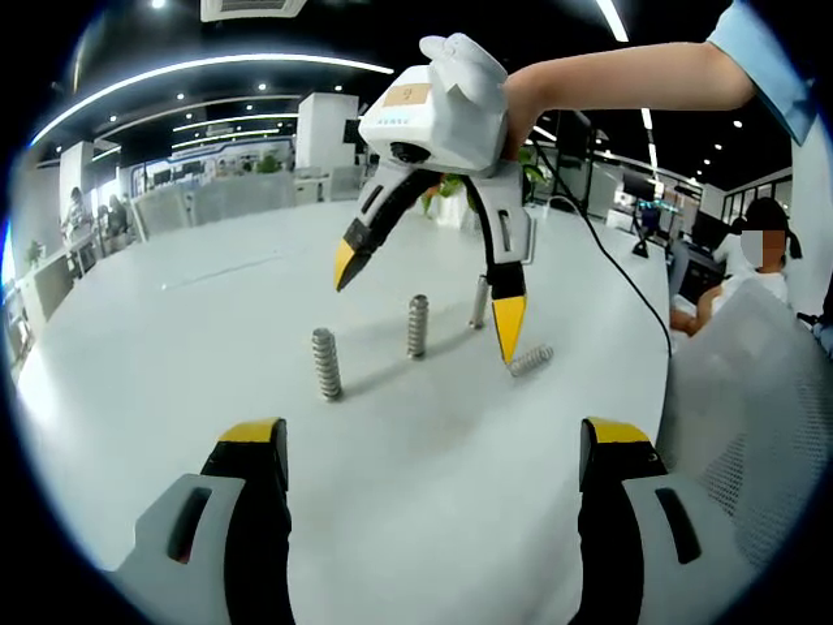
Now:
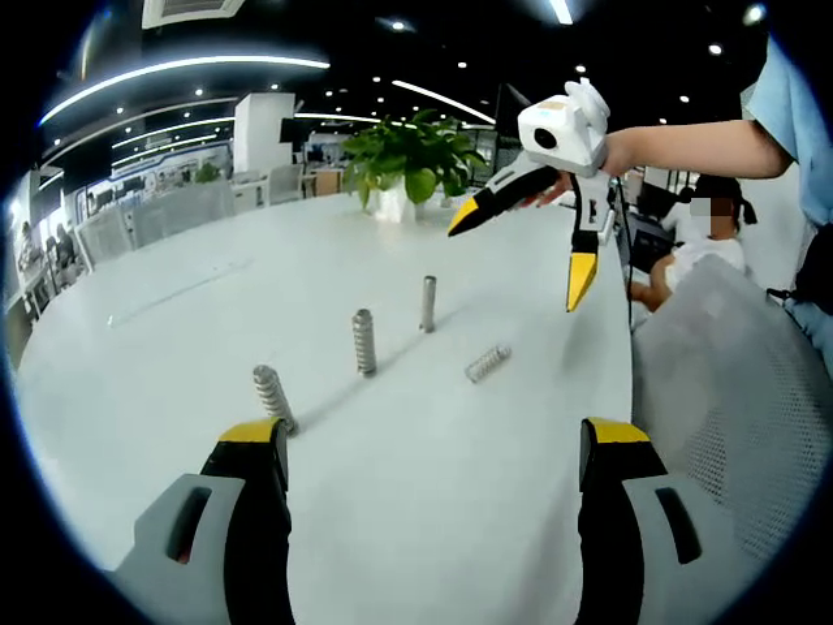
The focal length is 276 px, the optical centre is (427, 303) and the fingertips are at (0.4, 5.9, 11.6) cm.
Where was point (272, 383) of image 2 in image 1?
[329, 345]
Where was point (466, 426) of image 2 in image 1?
[503, 415]
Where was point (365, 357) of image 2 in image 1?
[416, 340]
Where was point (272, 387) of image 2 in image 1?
[329, 348]
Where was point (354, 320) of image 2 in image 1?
[411, 304]
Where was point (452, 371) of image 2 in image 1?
[496, 365]
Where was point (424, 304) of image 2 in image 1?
[477, 301]
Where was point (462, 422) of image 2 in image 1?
[499, 411]
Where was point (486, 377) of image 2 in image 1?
[527, 375]
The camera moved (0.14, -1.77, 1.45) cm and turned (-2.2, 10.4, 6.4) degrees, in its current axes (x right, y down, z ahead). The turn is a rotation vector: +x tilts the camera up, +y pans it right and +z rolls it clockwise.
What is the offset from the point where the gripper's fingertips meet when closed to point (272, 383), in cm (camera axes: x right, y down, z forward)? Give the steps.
In image 1: (329, 345)
Lens distortion: too large to triangulate
Depth by eye ≈ 13.6 cm
Right of the camera ≈ -8.9 cm
Down from the camera ≈ 4.6 cm
From the fingertips = (right, down, depth) − fingertips = (-8.9, 4.6, 13.6) − (0.4, 5.9, 11.6) = (-9.3, -1.3, 2.0) cm
Would closing now pinch that exact spot? no
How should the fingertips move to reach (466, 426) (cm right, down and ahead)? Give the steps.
In image 1: (503, 415)
Lens distortion: small
Corrected for the turn = (503, 415) rotated by (2.2, -10.4, -6.4) degrees = (461, 393)
Parallax in y = 393 − 426 = -33 px
Pixels from centre = 393 − 303 = 90 px
Depth = (focal length × move down − pixels from centre × move ahead) / parallax = (276 × (-1.77) − 90 × 1.45) / (-33) = (-488.52 − 130.5) / (-33) = -619.02 / (-33) = 18.8 cm
Right of the camera ≈ 2.9 cm
Down from the camera ≈ 9.1 cm
From the fingertips = (right, down, depth) − fingertips = (2.9, 9.1, 18.8) − (0.4, 5.9, 11.6) = (2.5, 3.2, 7.2) cm
Would closing now pinch that exact spot? no
